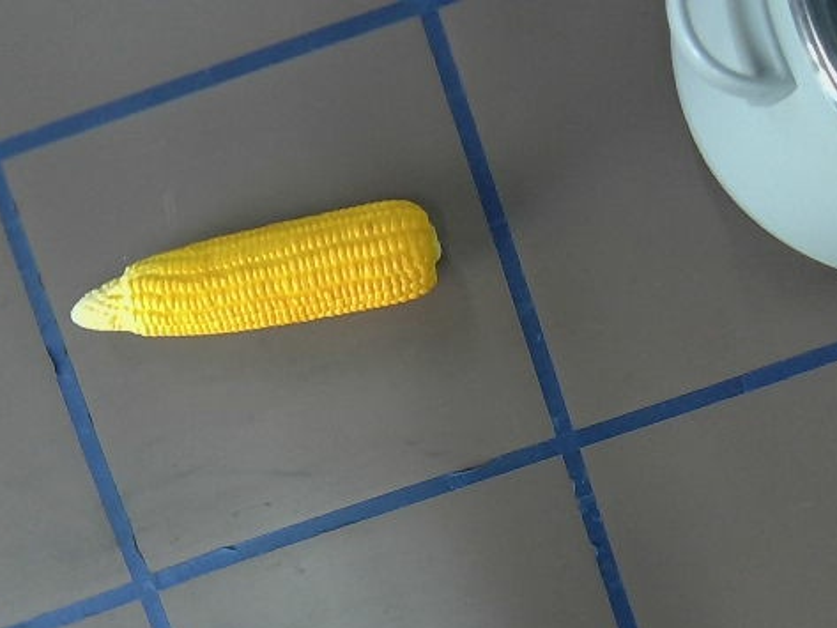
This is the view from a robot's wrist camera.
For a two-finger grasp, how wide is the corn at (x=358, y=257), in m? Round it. Maybe 0.05 meters.
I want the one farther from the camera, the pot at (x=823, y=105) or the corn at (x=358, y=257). The corn lies farther out.
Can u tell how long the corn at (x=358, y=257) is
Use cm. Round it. close to 18 centimeters
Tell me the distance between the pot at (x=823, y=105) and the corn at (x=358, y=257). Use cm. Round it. Around 20 centimeters, point to point.
